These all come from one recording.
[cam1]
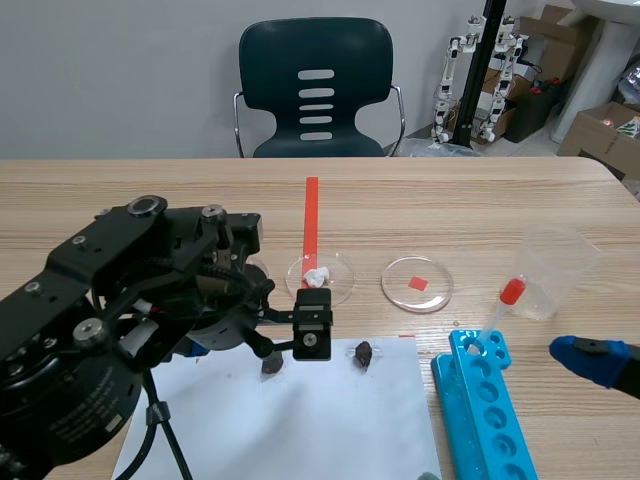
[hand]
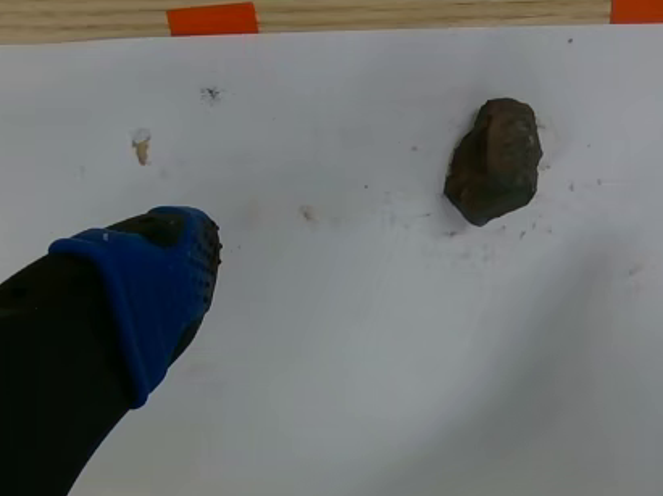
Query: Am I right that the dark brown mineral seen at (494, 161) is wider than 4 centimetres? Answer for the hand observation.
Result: No.
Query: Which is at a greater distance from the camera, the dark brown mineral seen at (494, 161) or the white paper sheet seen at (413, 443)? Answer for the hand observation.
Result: white paper sheet
